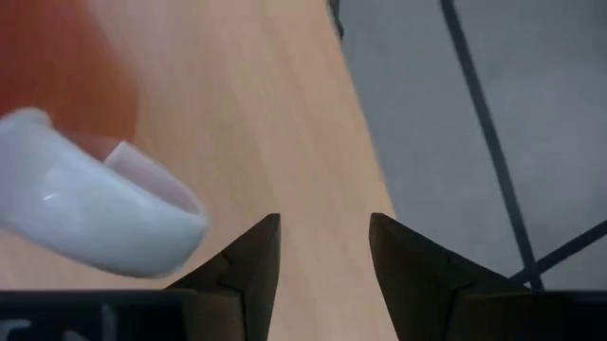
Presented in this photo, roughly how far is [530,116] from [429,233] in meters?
0.74

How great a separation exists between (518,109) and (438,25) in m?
0.53

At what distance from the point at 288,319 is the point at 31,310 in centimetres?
14.9

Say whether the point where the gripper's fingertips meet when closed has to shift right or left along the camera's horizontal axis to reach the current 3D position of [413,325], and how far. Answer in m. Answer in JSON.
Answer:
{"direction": "right", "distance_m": 0.018}

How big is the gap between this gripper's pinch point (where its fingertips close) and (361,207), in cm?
6.7

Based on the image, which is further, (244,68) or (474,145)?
(474,145)

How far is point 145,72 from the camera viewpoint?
0.15m

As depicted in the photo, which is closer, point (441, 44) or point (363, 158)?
point (363, 158)

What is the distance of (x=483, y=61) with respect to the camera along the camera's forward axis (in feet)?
4.38

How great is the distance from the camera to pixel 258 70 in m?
0.16

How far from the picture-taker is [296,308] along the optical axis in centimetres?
16.7

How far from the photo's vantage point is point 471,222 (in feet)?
4.35

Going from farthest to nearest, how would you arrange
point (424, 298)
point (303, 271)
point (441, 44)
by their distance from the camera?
point (441, 44), point (303, 271), point (424, 298)

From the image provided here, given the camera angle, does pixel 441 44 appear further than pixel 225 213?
Yes

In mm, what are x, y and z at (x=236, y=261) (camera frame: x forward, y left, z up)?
(69, 14, -20)

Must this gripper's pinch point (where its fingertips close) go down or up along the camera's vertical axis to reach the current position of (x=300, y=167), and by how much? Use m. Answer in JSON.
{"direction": "up", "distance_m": 0.022}

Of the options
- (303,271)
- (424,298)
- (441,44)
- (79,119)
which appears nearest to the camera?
(424,298)

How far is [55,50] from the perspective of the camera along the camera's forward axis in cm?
13.6

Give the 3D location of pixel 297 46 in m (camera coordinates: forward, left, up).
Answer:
(0.161, 0.002, 0.066)

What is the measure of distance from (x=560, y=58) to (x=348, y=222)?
6.013 ft

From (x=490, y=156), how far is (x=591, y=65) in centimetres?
73.9

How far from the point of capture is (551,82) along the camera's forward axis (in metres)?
1.43

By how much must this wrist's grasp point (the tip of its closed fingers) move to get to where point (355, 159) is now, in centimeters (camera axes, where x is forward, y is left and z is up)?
(6.1, -2.0, 2.6)

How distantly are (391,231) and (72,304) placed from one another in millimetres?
77

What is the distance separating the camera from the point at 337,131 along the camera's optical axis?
0.549 ft

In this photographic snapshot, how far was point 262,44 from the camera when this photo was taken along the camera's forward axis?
0.516 feet

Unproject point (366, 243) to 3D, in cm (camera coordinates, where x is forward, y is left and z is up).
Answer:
(17.4, -3.7, -4.0)
